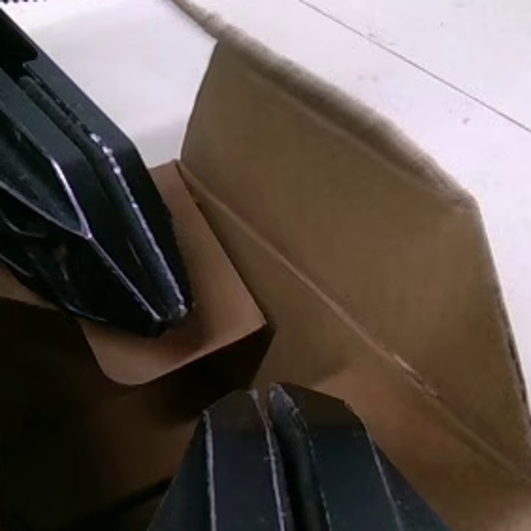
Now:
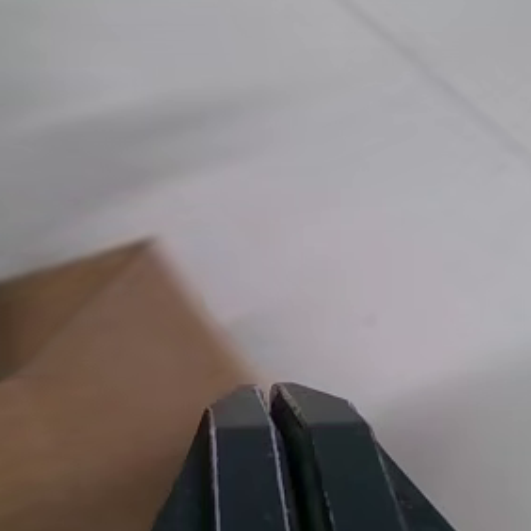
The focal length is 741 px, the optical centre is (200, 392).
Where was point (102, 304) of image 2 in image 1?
hidden
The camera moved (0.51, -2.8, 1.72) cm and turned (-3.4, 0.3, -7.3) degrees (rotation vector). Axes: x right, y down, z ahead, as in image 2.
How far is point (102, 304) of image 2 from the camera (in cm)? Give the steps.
Same point in image 1: hidden, so can't triangulate
Estimated depth ≈ 12.6 cm
